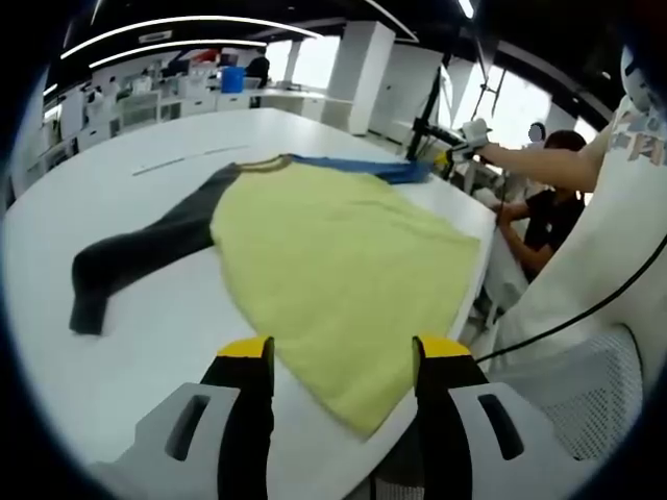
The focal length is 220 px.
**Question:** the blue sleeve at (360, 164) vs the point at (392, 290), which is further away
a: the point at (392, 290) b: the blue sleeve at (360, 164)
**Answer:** b

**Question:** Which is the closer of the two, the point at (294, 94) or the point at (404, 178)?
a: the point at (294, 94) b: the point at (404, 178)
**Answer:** b

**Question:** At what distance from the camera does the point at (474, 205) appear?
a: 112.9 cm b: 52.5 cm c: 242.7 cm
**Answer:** b

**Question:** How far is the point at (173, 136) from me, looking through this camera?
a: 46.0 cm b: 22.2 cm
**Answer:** a

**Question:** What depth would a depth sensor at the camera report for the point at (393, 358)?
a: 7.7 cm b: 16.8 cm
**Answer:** b

